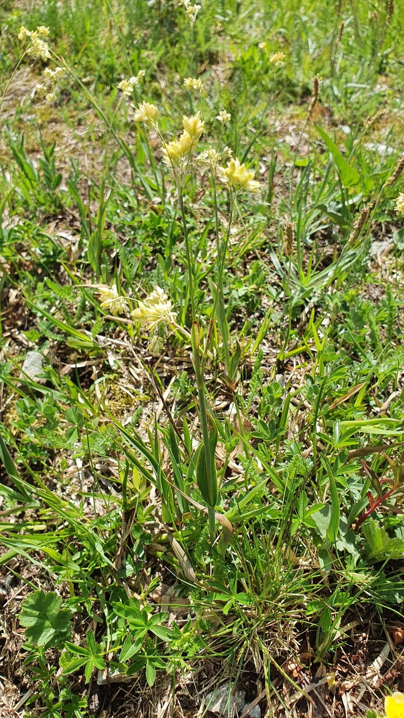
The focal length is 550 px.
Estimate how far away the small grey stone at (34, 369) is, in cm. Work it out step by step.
Edge pixels: (34, 350), (34, 381)
True size ≈ 2.4 cm
Apparent size = 381 − 350 = 31 px
Distance from the camera = focal length × true size / apparent size = 550 × 2.4 / 31 = 42.6 cm
